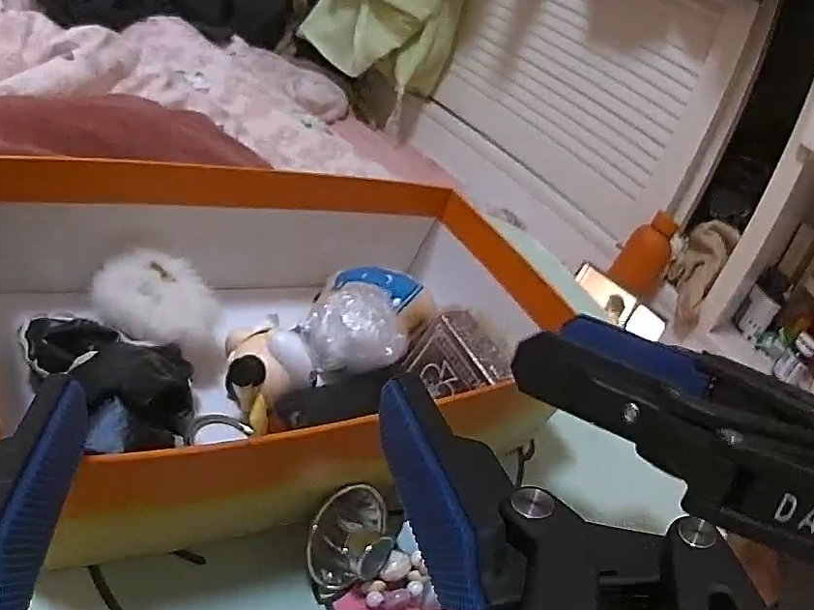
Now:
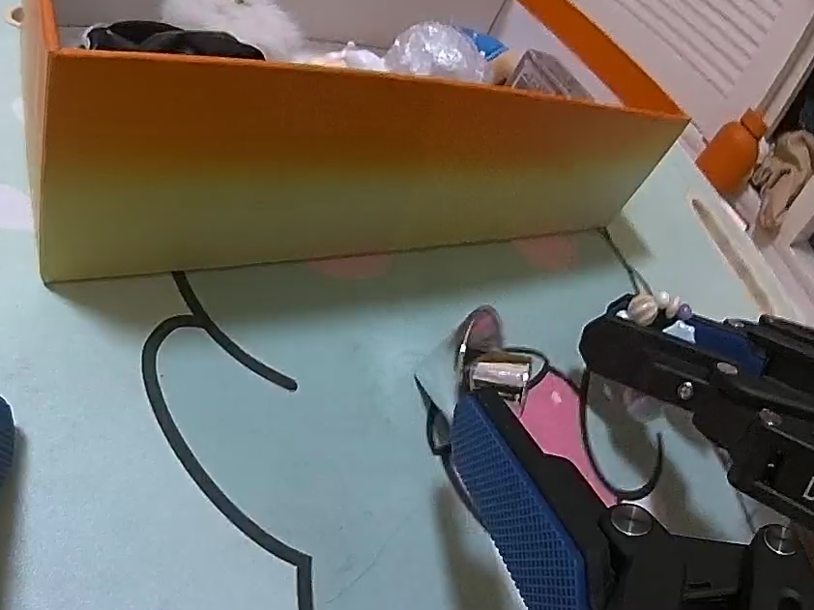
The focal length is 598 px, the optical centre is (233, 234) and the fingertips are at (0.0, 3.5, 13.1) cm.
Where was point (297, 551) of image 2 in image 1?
out of view
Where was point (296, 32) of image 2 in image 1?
[216, 305]
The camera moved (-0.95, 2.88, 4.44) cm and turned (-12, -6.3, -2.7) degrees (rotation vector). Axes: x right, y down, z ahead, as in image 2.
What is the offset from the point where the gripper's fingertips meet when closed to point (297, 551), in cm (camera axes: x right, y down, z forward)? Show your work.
Same point in image 1: out of view, so can't triangulate
Depth: about 11.5 cm
Right of the camera: about 1.4 cm
Down from the camera: about 6.8 cm
From the fingertips = (right, down, depth) - fingertips = (1.4, 6.8, 11.5) - (0.0, 3.5, 13.1) = (1.4, 3.3, -1.6) cm
Between the fingers? no
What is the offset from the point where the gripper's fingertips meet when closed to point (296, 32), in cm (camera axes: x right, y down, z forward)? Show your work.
Same point in image 1: (216, 305)
Lens distortion: too large to triangulate
Depth: about 21.0 cm
Right of the camera: about 2.3 cm
Down from the camera: about -7.4 cm
From the fingertips = (right, down, depth) - fingertips = (2.3, -7.4, 21.0) - (0.0, 3.5, 13.1) = (2.3, -10.9, 7.9) cm
Between the fingers? no
